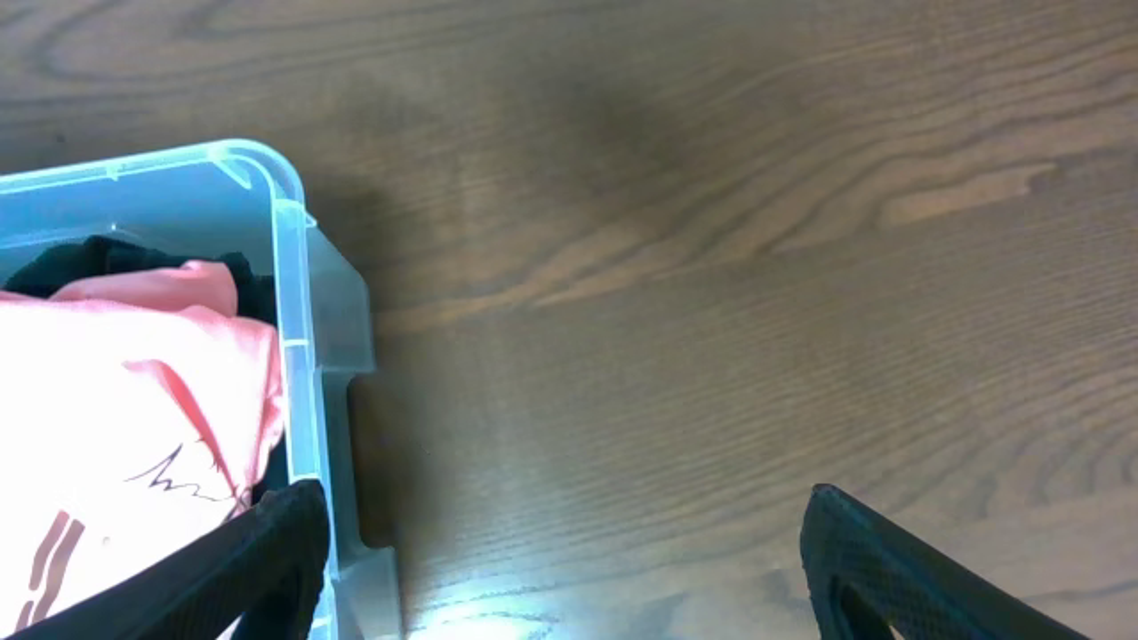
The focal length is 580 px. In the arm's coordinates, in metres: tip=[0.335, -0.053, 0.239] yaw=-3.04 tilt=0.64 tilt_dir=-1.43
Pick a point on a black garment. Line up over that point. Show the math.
Black garment: pixel (104, 256)
Where the gripper would land: (575, 464)
Gap right in the picture ≈ -0.211 m
Gap up in the picture ≈ 0.093 m
Picture right, in the arm's axes = (cos(yaw), sin(yaw)) = (cos(-3.04), sin(-3.04)) = (-0.995, -0.101)
Picture up, in the arm's axes = (-sin(yaw), cos(yaw)) = (0.101, -0.995)
Move = gap right × picture right + gap up × picture up = -0.211 × (-0.995, -0.101) + 0.093 × (0.101, -0.995) = (0.219, -0.071) m
Goal = tip + move = (0.335, -0.053) + (0.219, -0.071) = (0.554, -0.124) m
Distance to move = √(0.219² + (-0.071)²) = 0.230 m
Lined up already (within 0.02 m)? 0.230 ≥ 0.02, so no
